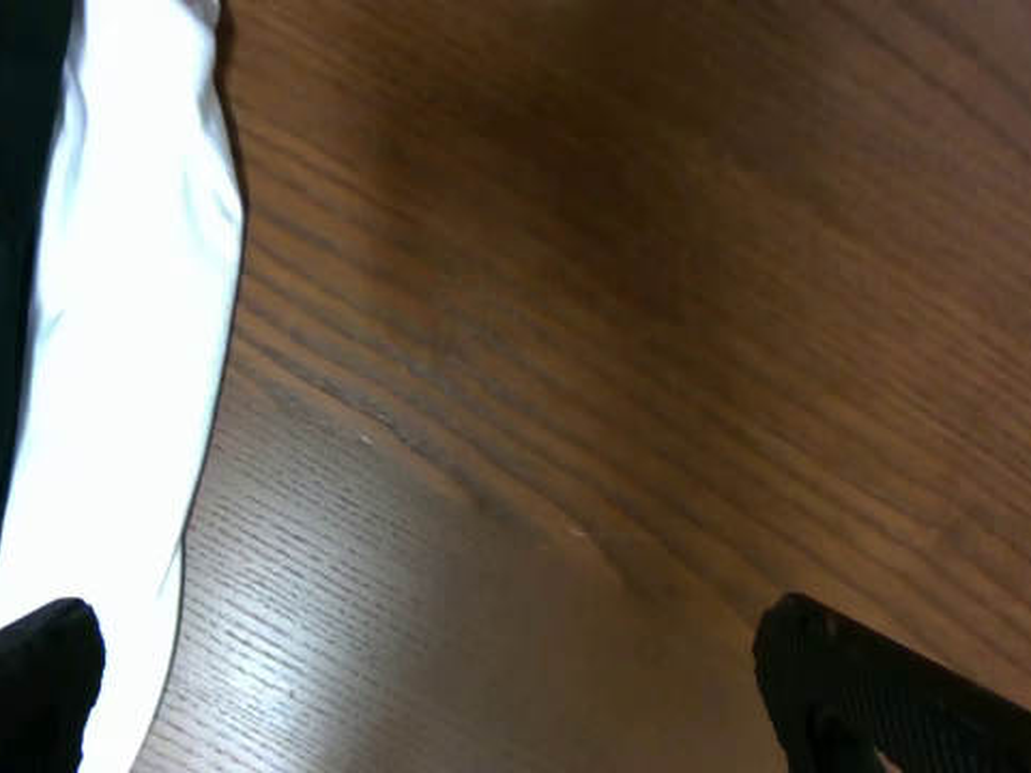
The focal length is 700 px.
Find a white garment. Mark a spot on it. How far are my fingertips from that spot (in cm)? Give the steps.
Where the fingertips would meet: at (425, 634), depth ≈ 9.5 cm
White garment: at (138, 258), depth ≈ 21.9 cm
Ahead = object depth - fingertip depth = 21.9 - 9.5 = 12.4 cm
Right of the fingertips ≈ -9.2 cm
Down from the fingertips ≈ -7.4 cm
Total distance = √(ahead² + right² + down²) = √(12.4² + (-9.2)² + (-7.4)²) = 17.1 cm
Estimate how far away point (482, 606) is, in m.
0.244
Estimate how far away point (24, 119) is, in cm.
20.8
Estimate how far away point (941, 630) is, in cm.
24.9
